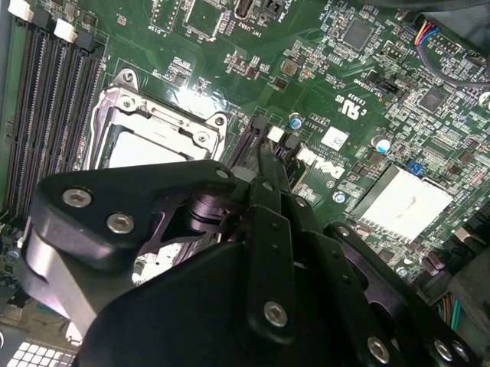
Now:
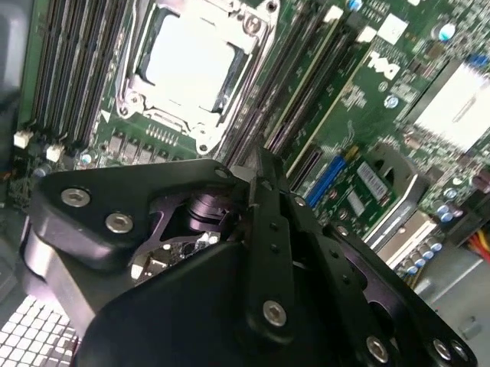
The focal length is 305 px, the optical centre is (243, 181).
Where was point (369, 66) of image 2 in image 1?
[316, 167]
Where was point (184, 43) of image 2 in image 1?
[140, 153]
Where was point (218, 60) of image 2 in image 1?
hidden
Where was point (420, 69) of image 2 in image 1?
[364, 171]
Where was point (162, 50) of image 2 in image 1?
[120, 158]
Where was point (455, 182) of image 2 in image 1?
[406, 262]
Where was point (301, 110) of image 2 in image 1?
hidden
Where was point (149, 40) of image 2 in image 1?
[109, 147]
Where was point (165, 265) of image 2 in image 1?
hidden
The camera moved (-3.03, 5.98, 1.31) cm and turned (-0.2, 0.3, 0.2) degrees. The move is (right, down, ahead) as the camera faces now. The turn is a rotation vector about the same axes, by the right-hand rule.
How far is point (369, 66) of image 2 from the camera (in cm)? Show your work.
In image 1: (316, 167)
Lens distortion: small
Corrected for the turn = (316, 167) rotated by (0.2, -0.3, -0.2) degrees = (314, 166)
Shift in y = 166 − 66 = 100 px
Pixels from centre = 166 − 181 = -15 px
Depth = (focal length × move down − pixels from centre × move ahead) ÷ shift = (305 × 5.98 − (-15) × 1.31) ÷ 100 = (1823.9 − (-19.65)) ÷ 100 = 1843.55 ÷ 100 = 18.4 cm
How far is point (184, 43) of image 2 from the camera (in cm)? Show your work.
In image 1: (140, 153)
Lens distortion: small
Corrected for the turn = (140, 153) rotated by (0.2, -0.3, -0.2) degrees = (138, 152)
Shift in y = 152 − 43 = 109 px
Pixels from centre = 152 − 181 = -29 px
Depth = (focal length × move down − pixels from centre × move ahead) ÷ shift = (305 × 5.98 − (-29) × 1.31) ÷ 109 = (1823.9 − (-37.99)) ÷ 109 = 1861.89 ÷ 109 = 17.1 cm
